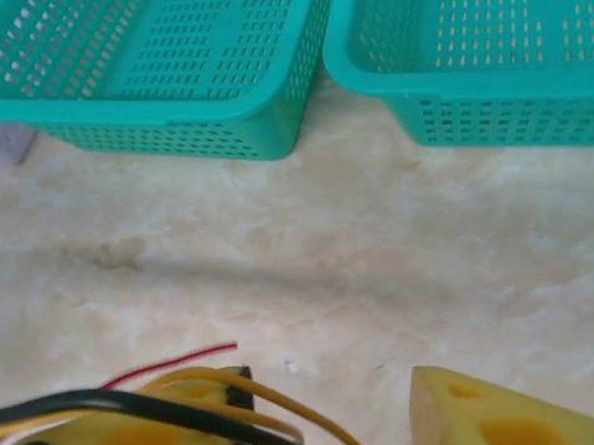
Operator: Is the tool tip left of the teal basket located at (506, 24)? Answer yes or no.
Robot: yes
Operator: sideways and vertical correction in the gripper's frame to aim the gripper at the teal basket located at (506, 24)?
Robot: 5.3 inches right, 1.4 inches up
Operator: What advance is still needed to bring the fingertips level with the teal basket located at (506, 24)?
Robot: 12.7 inches
